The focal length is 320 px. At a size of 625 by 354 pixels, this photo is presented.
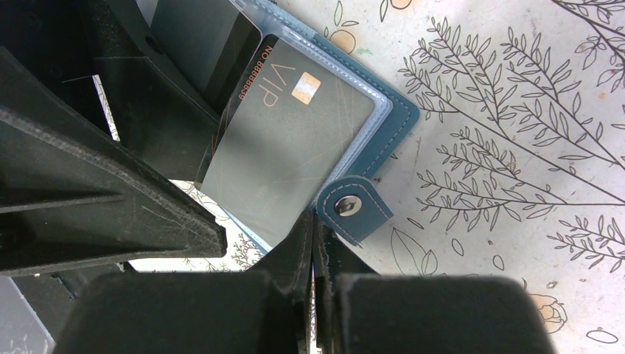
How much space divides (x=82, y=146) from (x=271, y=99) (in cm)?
7.0

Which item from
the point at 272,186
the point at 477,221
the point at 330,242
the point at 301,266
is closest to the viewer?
the point at 301,266

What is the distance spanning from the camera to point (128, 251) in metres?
0.107

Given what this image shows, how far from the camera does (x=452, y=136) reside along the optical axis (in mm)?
126

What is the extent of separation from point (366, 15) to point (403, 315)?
0.134m

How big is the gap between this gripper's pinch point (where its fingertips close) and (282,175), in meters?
0.025

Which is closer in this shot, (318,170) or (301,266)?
(301,266)

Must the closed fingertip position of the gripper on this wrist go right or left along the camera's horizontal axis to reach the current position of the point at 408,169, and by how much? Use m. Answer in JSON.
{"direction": "right", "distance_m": 0.040}

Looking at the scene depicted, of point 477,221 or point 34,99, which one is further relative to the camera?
point 477,221

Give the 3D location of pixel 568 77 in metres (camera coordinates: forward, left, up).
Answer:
(0.108, -0.087, 0.035)

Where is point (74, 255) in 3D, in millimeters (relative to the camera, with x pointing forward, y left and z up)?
(106, 81, -25)

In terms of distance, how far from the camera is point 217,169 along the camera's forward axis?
0.504ft

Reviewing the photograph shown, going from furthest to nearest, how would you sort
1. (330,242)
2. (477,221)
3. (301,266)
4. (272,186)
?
(272,186)
(477,221)
(330,242)
(301,266)

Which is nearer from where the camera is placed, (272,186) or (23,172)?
(23,172)

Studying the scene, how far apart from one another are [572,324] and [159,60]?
0.195 m

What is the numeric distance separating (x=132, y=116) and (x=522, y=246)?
0.174 metres

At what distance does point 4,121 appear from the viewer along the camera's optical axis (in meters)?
0.083

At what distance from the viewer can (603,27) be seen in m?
0.103

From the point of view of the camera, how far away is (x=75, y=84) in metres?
0.135

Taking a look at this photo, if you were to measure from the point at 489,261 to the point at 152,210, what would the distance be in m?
0.125

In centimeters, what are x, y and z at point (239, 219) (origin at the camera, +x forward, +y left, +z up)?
(16.0, 3.8, -1.9)

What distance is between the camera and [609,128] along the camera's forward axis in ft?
0.344

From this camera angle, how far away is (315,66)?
0.417ft

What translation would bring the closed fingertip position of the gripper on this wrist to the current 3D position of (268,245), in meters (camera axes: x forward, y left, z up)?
(0.010, 0.023, -0.014)

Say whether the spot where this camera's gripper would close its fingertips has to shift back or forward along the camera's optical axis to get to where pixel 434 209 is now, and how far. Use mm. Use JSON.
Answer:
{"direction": "back", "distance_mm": 18}

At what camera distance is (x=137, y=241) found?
10.7 centimetres

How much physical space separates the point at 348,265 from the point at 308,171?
6.2 centimetres
